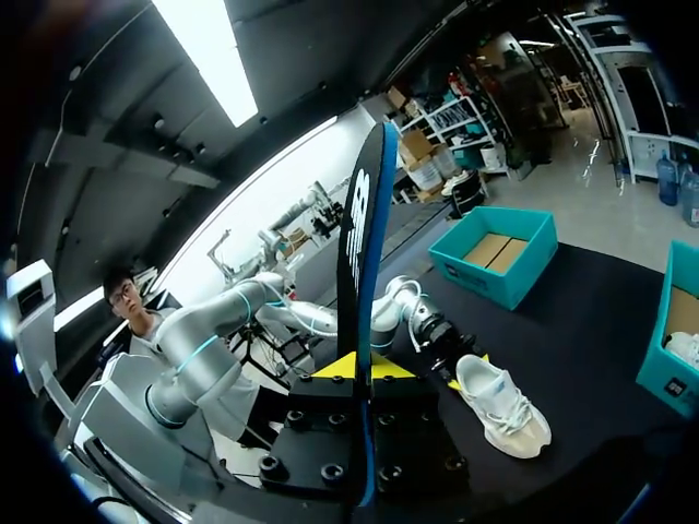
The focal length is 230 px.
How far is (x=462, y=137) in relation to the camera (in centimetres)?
311.7

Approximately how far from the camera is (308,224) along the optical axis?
14.426 ft

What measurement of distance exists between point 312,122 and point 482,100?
3.367 metres

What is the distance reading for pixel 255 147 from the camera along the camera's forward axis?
12.748 feet

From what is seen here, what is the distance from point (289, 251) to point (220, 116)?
2.921 metres

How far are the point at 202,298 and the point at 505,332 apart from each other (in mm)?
5540

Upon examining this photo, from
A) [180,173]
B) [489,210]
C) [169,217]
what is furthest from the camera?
[169,217]

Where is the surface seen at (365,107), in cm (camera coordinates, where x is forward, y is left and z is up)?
(416.2, -1.1, 356.1)

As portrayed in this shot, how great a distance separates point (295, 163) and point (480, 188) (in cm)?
377.7

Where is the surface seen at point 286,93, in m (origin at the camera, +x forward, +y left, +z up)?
(3.226, 1.481, 3.332)

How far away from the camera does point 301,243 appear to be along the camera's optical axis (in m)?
4.455

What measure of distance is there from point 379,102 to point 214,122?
3.506 meters

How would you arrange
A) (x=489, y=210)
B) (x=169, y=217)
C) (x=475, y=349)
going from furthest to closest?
1. (x=169, y=217)
2. (x=489, y=210)
3. (x=475, y=349)

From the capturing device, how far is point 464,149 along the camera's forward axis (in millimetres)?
3217

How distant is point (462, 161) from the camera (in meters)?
3.366

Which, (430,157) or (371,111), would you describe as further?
(371,111)

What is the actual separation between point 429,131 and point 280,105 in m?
3.036

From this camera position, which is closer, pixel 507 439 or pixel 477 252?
pixel 507 439

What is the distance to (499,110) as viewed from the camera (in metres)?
2.217

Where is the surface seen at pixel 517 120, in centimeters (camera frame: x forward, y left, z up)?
(238.0, -233.1, 227.2)

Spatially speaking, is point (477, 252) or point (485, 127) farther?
point (485, 127)

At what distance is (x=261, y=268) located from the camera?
5.731 ft

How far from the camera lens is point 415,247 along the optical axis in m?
1.368
